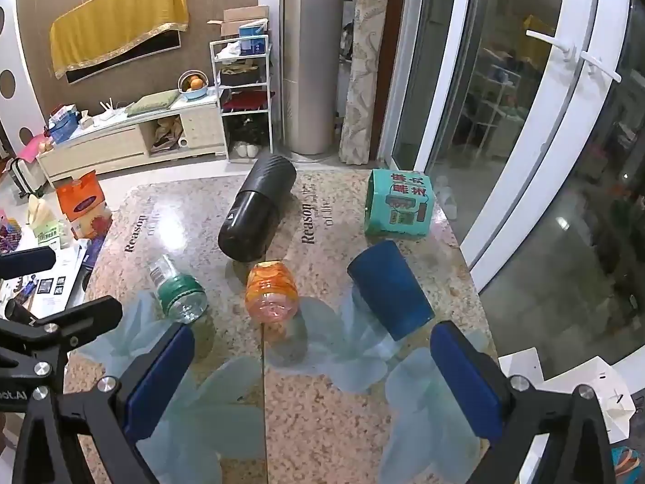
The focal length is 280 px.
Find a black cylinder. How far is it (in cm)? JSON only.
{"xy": [252, 219], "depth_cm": 37.7}
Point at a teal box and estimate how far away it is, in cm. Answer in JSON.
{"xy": [399, 201], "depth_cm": 37.2}
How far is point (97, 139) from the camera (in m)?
1.465
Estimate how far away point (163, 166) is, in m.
1.743
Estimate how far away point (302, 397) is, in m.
0.293
